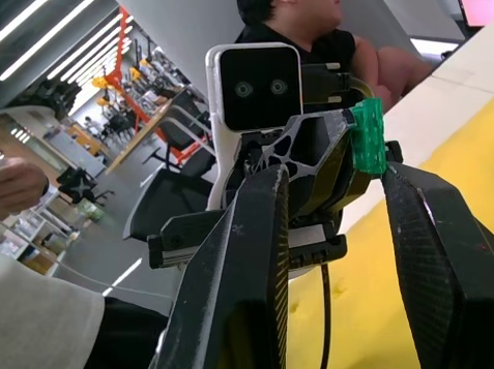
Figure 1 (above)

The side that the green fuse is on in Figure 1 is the right.
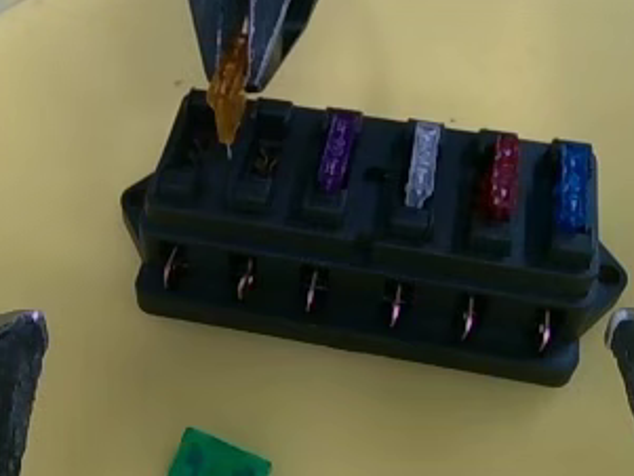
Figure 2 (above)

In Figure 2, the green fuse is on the left.
